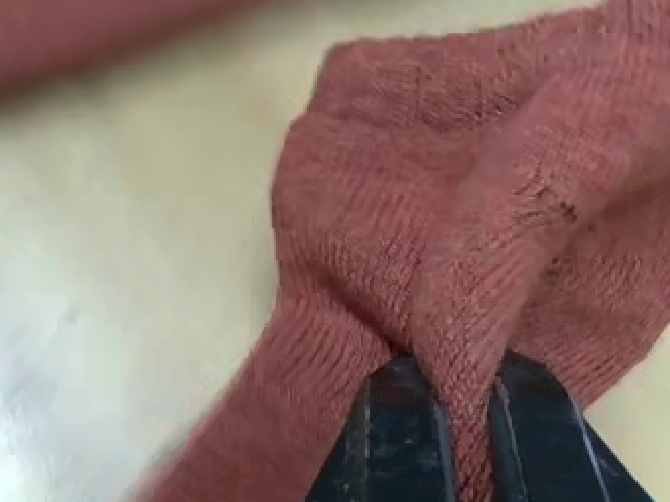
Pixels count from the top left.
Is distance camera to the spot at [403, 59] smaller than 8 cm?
No
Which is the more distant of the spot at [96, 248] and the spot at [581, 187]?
spot at [96, 248]
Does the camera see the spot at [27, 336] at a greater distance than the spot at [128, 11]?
No
